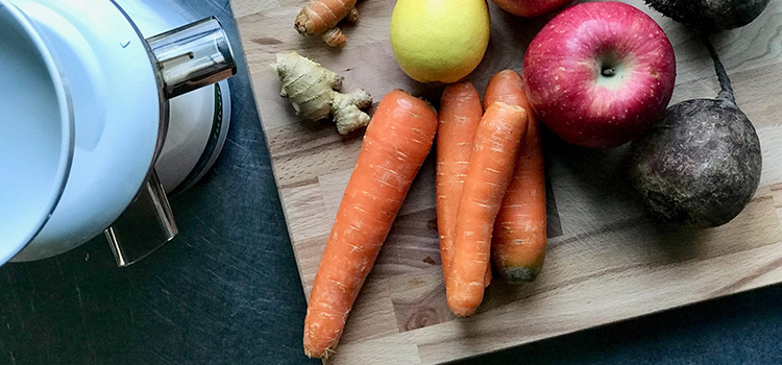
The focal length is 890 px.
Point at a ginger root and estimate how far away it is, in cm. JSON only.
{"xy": [320, 93], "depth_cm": 51.4}
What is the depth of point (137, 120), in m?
0.39
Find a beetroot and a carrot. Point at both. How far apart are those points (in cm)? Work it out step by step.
Beetroot: at (699, 160), depth: about 48.2 cm
Carrot: at (366, 213), depth: about 52.3 cm
Offset across the image: about 18.4 cm
Depth offset = 52.3 - 48.2 = 4.1 cm
Total distance = sqrt(offset across the image^2 + depth offset^2) = sqrt(18.4^2 + 4.1^2) = 18.9 cm
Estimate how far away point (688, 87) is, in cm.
53.0
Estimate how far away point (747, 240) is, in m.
0.53
